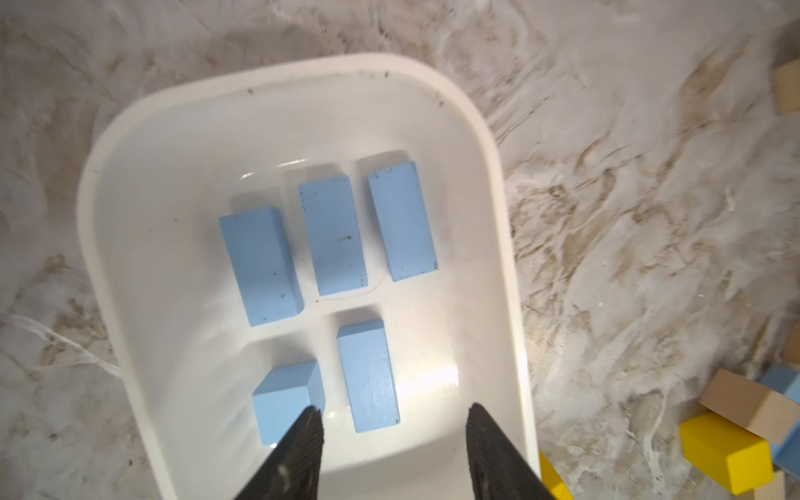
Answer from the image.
Fingertips to the yellow cube near (723, 448), what's the distance? No need to be exact. Reply in plain English.
It's 250 millimetres.

Fingertips to the blue block near (396, 190), what's the distance? No need to be exact. Reply in plain English.
It's 107 millimetres.

Fingertips to the white tray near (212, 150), what's the distance? No need to be exact. Reply in plain English.
It's 134 millimetres.

Fingertips to the small sky-blue matte building block near (326, 196), what's the distance? No need to be exact. Reply in plain English.
It's 108 millimetres.

